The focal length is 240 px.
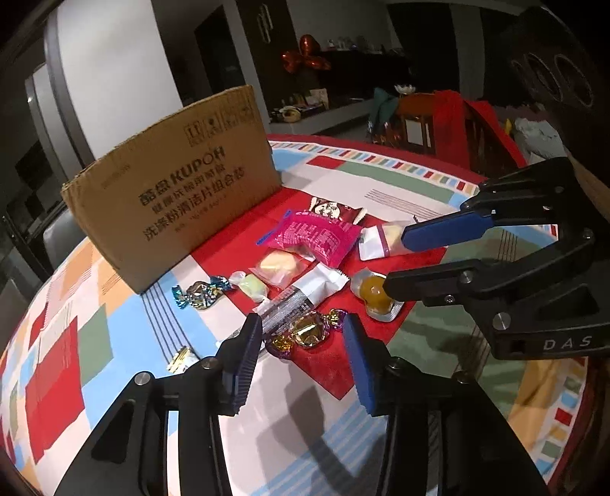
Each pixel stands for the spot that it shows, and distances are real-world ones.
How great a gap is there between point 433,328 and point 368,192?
0.182 m

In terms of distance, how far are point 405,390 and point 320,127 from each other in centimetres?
264.1

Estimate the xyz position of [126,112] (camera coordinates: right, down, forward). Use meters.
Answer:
(-0.948, -0.790, 0.802)

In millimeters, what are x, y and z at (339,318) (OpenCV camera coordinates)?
(25, 38, 149)

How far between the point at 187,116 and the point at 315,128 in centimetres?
241.1

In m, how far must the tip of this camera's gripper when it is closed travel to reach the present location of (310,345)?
0.023

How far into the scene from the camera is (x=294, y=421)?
11.7cm

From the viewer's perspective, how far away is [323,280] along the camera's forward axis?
0.561 ft

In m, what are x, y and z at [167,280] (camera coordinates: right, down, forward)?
(-0.150, 0.024, 0.231)

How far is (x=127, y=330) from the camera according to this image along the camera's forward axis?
0.624ft

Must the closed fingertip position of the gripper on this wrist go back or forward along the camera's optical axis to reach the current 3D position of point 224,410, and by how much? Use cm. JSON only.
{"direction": "back", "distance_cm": 6.6}

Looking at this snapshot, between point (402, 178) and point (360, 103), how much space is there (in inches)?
117.17

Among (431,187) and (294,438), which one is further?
(431,187)

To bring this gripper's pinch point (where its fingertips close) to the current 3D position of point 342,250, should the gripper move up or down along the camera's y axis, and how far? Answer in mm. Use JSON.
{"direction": "up", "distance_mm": 42}

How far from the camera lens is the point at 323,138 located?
0.423m

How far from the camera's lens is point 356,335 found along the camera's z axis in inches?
3.83

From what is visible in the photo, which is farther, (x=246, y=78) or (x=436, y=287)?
(x=246, y=78)

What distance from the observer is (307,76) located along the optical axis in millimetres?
2110

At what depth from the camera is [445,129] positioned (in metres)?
0.455

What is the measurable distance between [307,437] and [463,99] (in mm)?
740

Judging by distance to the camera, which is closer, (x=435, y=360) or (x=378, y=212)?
(x=435, y=360)

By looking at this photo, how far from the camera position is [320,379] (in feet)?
0.439

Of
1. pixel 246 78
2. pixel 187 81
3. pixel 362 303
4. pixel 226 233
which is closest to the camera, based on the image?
pixel 362 303

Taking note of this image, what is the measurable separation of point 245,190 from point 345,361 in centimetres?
22.0

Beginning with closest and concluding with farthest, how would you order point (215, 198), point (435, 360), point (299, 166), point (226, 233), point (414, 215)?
point (435, 360), point (414, 215), point (215, 198), point (226, 233), point (299, 166)

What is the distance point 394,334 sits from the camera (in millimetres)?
144

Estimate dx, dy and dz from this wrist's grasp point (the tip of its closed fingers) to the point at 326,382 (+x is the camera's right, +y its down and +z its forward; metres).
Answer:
(0.016, 0.042, 0.001)
